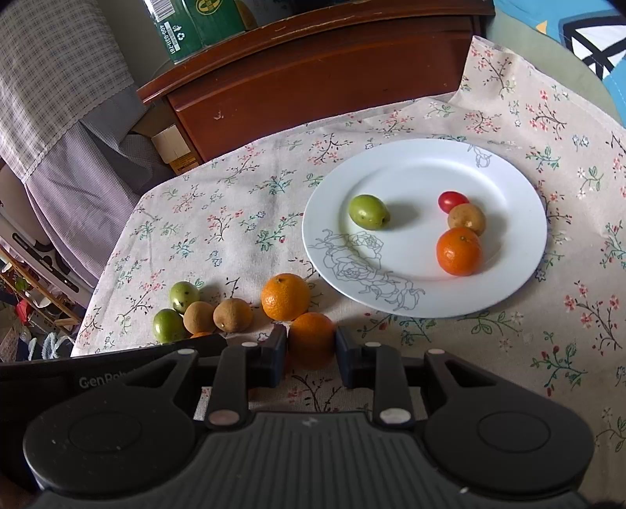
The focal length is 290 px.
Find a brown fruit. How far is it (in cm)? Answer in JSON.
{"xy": [468, 219], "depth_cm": 17.8}
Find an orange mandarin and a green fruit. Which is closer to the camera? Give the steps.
Orange mandarin: pixel (459, 251), depth ≈ 16.5 cm
Green fruit: pixel (368, 212), depth ≈ 21.2 cm
Compare the depths: 16.5 < 21.2
Closer: orange mandarin
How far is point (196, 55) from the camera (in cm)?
27.5
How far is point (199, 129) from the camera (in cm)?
37.6
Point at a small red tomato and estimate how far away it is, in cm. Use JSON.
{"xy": [450, 201], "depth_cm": 20.4}
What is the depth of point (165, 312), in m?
0.22
